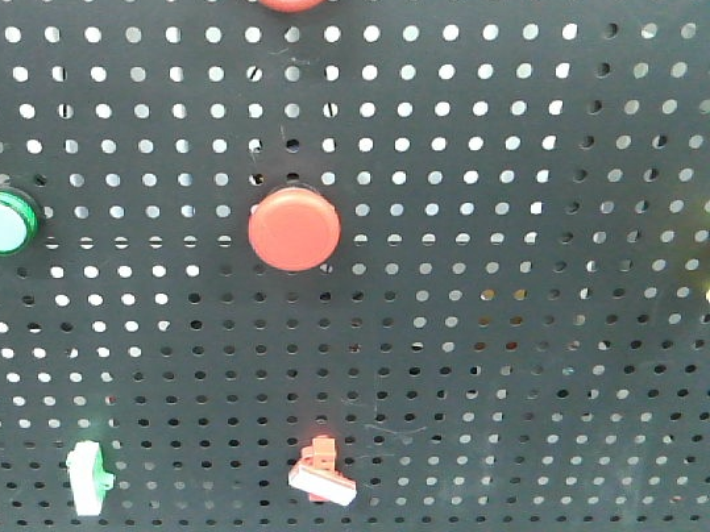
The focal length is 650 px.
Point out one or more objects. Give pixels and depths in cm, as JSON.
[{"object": "black perforated pegboard panel", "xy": [156, 242], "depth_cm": 29.9}, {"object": "green round push button", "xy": [0, 221], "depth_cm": 28.1}]
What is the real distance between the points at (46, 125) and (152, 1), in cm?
7.0
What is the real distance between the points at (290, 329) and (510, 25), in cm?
17.1
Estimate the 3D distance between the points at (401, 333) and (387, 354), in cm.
1.5
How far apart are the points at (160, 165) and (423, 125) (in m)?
0.115
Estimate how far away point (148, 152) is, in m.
0.280
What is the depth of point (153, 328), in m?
0.321
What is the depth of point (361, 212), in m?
0.294
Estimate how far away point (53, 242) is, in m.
0.299
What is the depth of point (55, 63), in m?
0.263
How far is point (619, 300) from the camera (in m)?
0.321
